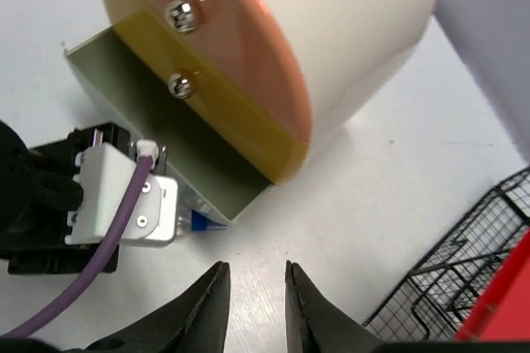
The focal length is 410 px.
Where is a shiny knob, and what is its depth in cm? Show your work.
Pixel: (181, 87)
Edge pixels: (180, 73), (180, 99)
Span in pixels = 99 - 73 = 26 px
Actual span ≈ 2.0 cm
Distance from the camera = focal length × actual span / span in pixels = 410 × 2.0 / 26 = 31.5 cm
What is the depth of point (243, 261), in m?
0.44
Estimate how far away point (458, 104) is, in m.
0.55
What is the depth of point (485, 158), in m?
0.53
